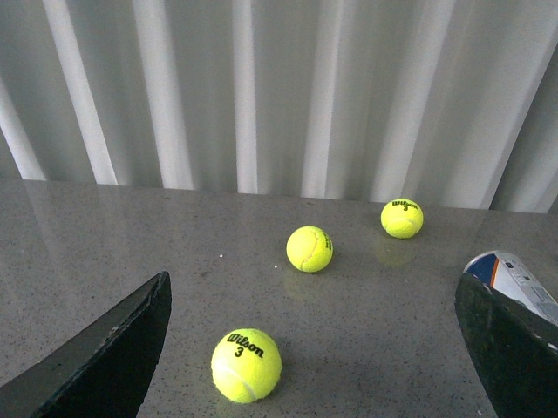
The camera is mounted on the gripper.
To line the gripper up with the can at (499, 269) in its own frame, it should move 22.9 cm to the right and 16.8 cm down.
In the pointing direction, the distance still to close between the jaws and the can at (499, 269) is 21.5 cm.
